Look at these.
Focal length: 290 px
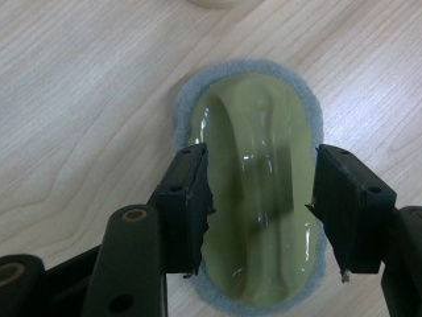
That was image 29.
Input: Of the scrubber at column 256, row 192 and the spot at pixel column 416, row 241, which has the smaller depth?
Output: Pretty sure it's the spot at pixel column 416, row 241.
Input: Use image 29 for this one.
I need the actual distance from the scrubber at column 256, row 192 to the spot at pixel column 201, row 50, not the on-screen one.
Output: Looks like 0.094 m.
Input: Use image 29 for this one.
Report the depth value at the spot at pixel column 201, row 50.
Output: Its depth is about 0.163 m.
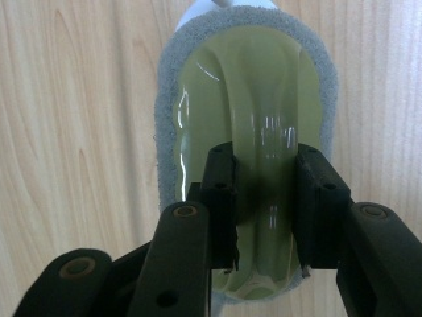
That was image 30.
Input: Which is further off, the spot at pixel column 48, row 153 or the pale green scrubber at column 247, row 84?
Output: I'd go with the spot at pixel column 48, row 153.
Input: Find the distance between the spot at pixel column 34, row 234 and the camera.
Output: Estimated at 0.269 m.
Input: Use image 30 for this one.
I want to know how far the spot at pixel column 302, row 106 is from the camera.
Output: I'd estimate 0.108 m.
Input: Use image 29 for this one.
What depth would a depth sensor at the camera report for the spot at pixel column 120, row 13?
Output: It's about 0.162 m away.
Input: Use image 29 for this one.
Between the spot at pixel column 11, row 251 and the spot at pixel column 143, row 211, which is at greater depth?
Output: The spot at pixel column 11, row 251 sits farther back.
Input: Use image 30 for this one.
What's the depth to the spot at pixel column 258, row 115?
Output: It's roughly 0.093 m from the lens.
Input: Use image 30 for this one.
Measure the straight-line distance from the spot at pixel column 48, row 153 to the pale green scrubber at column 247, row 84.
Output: 0.205 m
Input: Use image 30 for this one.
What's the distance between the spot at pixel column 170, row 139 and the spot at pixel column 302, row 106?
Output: Best guess: 0.057 m.
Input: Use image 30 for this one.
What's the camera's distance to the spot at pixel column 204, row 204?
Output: I'd estimate 0.077 m.
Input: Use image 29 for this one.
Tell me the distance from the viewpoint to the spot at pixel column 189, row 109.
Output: The spot at pixel column 189, row 109 sits about 0.152 m away.
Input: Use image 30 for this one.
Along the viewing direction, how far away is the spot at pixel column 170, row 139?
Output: I'd say 0.127 m.
